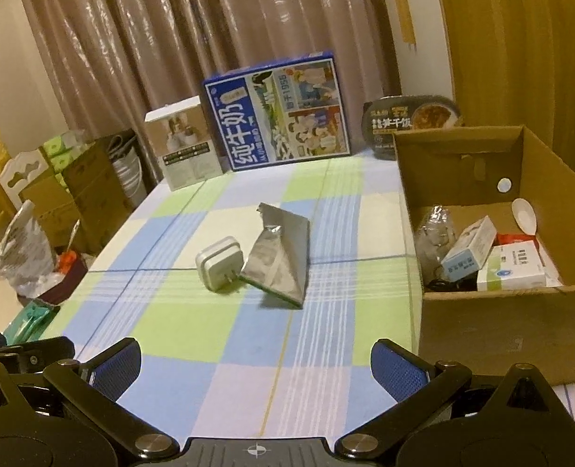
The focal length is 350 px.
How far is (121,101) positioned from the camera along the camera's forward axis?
1.583 metres

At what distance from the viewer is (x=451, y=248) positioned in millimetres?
362

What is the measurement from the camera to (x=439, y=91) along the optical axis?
2.722ft

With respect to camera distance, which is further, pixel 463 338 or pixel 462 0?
pixel 462 0

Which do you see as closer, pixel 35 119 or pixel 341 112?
pixel 341 112

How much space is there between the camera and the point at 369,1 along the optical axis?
4.064 ft

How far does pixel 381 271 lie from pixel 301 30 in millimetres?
1324

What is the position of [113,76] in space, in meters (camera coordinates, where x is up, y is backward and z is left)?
(0.817, -1.511, 0.860)

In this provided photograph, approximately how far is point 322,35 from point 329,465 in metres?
1.610

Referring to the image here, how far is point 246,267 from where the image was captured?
1.347ft

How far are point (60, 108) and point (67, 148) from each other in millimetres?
613

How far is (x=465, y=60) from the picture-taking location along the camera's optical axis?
0.662 metres

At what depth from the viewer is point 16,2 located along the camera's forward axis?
128.3 centimetres

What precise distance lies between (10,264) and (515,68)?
1.632 m

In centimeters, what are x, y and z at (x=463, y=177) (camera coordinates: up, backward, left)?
(8.6, -47.5, -26.2)

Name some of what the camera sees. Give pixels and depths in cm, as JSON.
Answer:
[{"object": "open cardboard box", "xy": [507, 322], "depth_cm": 20.6}, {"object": "white plug adapter", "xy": [218, 262], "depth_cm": 44.2}, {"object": "silver foil pouch", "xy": [279, 259], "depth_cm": 42.2}]

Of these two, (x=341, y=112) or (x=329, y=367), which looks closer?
(x=329, y=367)

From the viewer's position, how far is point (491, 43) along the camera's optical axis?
623mm
